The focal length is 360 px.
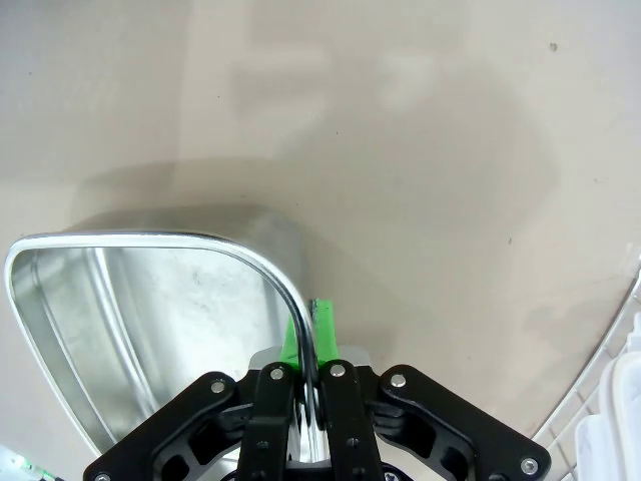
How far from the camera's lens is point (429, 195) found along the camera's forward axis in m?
0.138

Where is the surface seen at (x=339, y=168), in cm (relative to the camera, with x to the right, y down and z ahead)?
(0.5, -3.0, 13.6)

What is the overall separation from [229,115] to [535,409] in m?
0.230

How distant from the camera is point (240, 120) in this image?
0.130m

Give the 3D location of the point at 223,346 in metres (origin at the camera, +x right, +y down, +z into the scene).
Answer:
(-0.049, 0.048, 0.169)

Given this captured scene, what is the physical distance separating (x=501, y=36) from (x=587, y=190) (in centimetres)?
7.8

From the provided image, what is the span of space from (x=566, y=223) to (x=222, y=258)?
154mm

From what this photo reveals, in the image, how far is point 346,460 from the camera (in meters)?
0.072

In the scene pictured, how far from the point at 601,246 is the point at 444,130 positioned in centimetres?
10.2

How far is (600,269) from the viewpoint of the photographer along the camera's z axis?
0.147 meters

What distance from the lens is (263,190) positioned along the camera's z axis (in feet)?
0.460

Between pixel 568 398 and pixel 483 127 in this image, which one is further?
pixel 568 398

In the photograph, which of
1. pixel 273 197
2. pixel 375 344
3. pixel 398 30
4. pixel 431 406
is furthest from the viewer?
pixel 375 344

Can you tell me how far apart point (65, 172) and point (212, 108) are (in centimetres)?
8.3

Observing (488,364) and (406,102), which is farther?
(488,364)

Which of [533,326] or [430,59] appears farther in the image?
[533,326]

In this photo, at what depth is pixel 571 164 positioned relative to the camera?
130 millimetres

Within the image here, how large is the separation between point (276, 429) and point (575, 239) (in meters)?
0.151

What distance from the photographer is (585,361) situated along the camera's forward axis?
0.168 m

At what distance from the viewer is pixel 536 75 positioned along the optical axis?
117 millimetres

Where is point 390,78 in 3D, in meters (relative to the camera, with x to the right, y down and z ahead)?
(0.024, -0.062, 0.122)

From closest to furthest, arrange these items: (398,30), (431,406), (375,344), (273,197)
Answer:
(431,406), (398,30), (273,197), (375,344)

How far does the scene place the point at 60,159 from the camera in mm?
138
